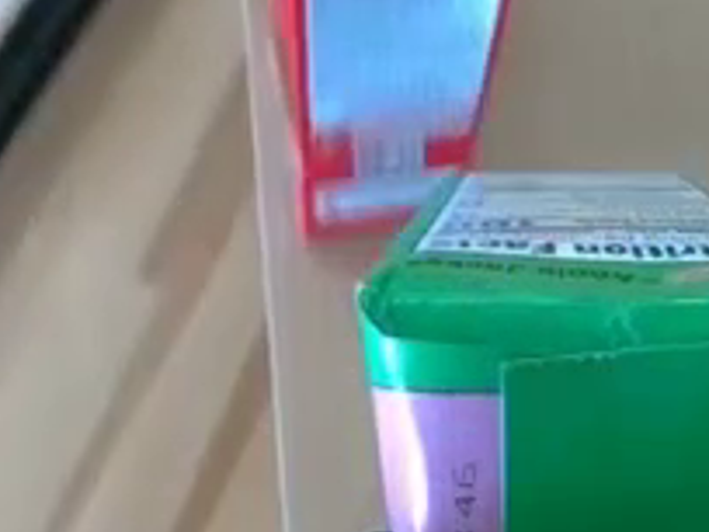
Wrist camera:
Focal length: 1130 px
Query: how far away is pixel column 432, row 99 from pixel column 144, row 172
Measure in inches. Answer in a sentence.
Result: The distance from pixel column 144, row 172 to pixel column 432, row 99 is 9.9 inches.
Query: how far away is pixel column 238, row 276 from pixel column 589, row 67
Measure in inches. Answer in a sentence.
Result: The distance from pixel column 589, row 67 to pixel column 238, row 276 is 7.3 inches.
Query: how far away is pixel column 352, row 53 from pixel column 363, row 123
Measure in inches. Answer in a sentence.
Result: The distance from pixel column 363, row 123 to pixel column 352, row 53 is 0.9 inches.
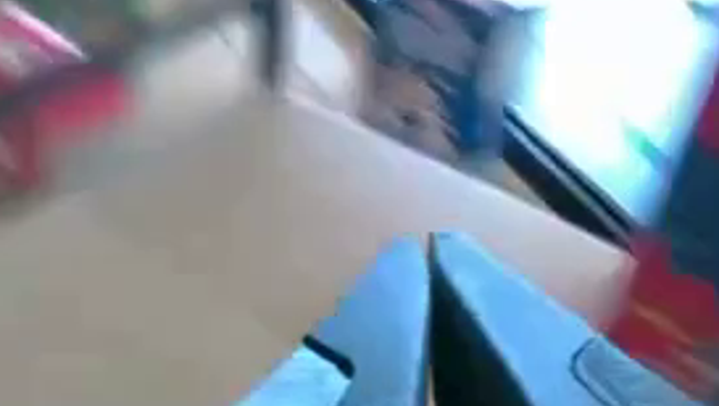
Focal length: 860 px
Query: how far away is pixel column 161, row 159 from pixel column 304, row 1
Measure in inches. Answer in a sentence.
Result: The distance from pixel column 304, row 1 to pixel column 161, row 159 is 18.2 inches.
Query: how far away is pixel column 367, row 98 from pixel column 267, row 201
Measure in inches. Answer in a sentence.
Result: The distance from pixel column 267, row 201 to pixel column 367, row 98 is 10.0 inches.
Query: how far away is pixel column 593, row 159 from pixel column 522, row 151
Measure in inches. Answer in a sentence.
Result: The distance from pixel column 522, row 151 to pixel column 593, row 159 is 1.6 inches.
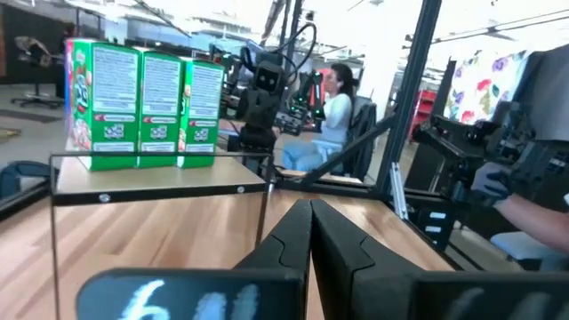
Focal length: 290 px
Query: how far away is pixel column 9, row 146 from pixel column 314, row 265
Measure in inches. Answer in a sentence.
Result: The distance from pixel column 314, row 265 to pixel column 9, row 146 is 161.0 inches.
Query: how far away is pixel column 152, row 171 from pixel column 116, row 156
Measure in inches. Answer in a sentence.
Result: The distance from pixel column 116, row 156 to pixel column 152, row 171 is 1.5 inches.
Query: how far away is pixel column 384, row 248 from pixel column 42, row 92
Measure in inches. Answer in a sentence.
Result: The distance from pixel column 42, row 92 to pixel column 384, row 248 is 252.5 inches.
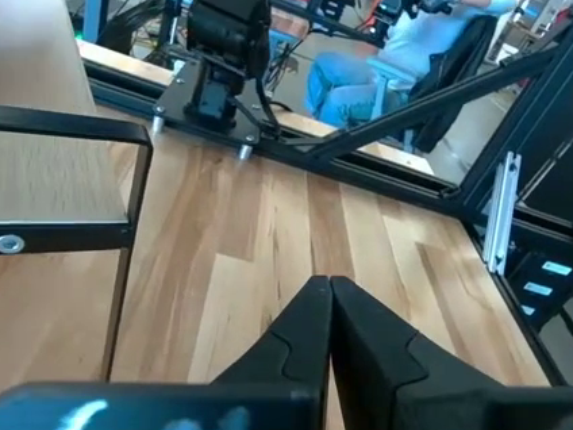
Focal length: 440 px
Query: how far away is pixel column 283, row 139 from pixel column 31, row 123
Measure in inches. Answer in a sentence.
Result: The distance from pixel column 31, row 123 to pixel column 283, row 139 is 17.6 inches.
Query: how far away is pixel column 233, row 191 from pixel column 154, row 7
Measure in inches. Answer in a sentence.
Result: The distance from pixel column 154, row 7 to pixel column 233, row 191 is 78.9 inches.
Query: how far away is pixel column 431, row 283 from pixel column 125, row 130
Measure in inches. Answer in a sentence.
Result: The distance from pixel column 125, row 130 to pixel column 431, row 283 is 15.1 inches.
